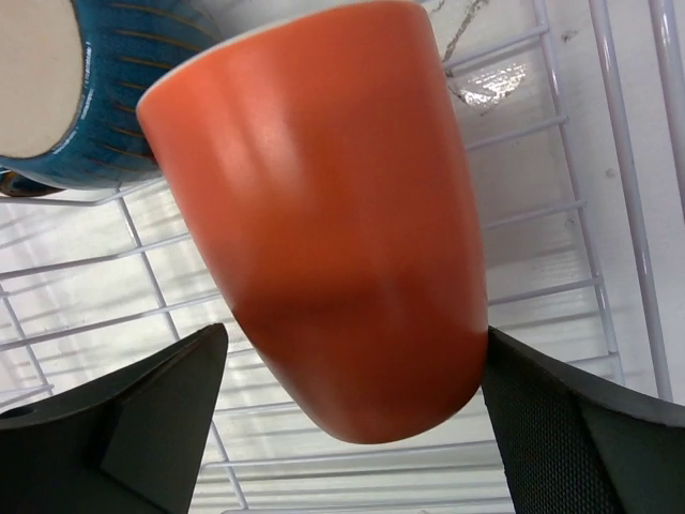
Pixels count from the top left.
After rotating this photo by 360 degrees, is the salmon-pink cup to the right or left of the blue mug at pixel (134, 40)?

right

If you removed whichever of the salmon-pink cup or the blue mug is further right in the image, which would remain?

the blue mug

